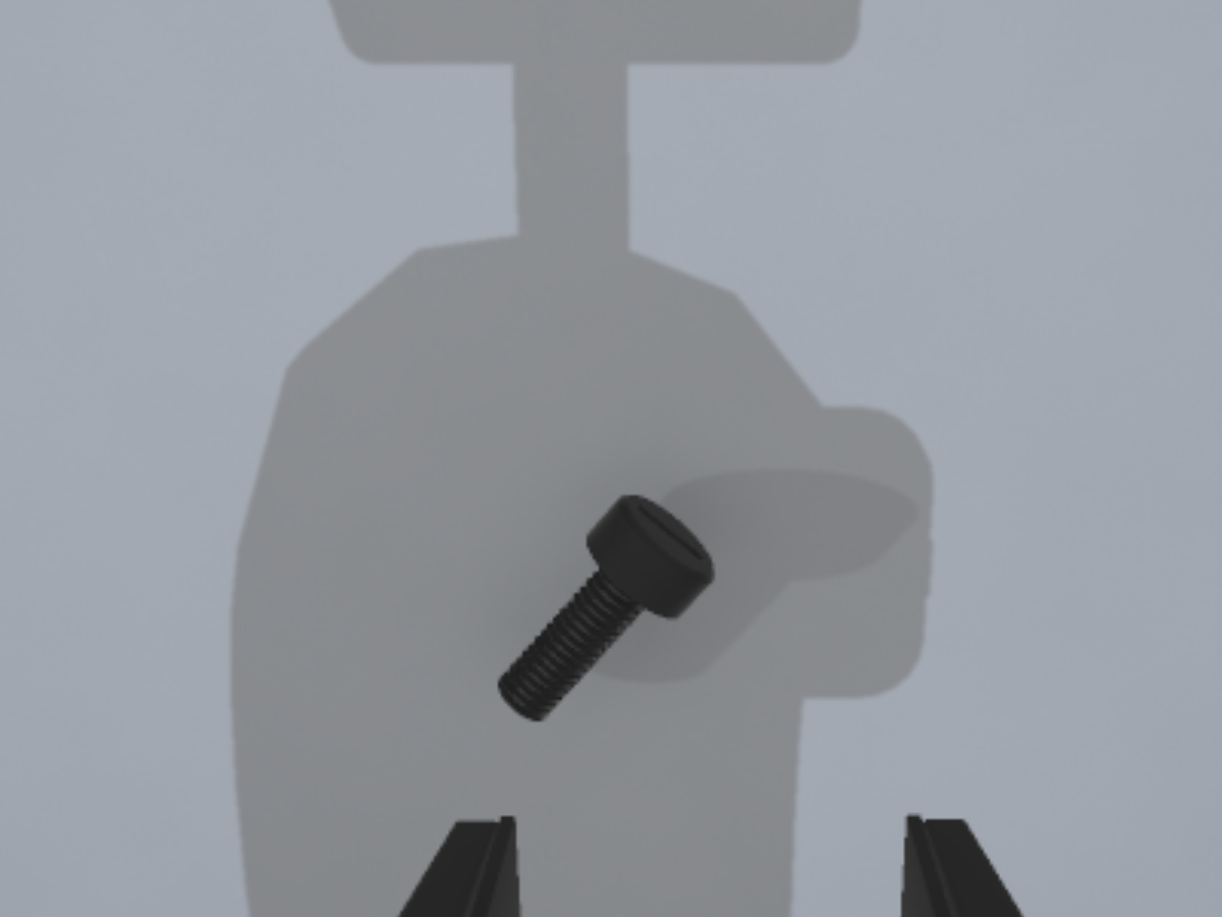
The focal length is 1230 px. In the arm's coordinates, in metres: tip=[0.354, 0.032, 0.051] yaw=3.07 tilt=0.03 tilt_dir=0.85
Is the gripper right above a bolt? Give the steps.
Bolt: at (627, 579)
Where the gripper would land: (718, 616)
Error right in the image ≈ -0.013 m
Error up in the image ≈ 0.014 m
Image right, in the arm's axes = (cos(yaw), sin(yaw)) = (cos(3.07), sin(3.07)) = (-0.997, 0.072)
Image up, in the arm's axes = (-sin(yaw), cos(yaw)) = (-0.072, -0.997)
Move = error right · image right + error up · image up = -0.013 · (-0.997, 0.072) + 0.014 · (-0.072, -0.997) = (0.012, -0.015) m
Target = tip + move = (0.354, 0.032) + (0.012, -0.015) = (0.366, 0.017) m
Length of the move = √(0.012² + (-0.015)²) = 0.019 m
Lined up (within 0.02 m)? 0.019 < 0.02, so yes
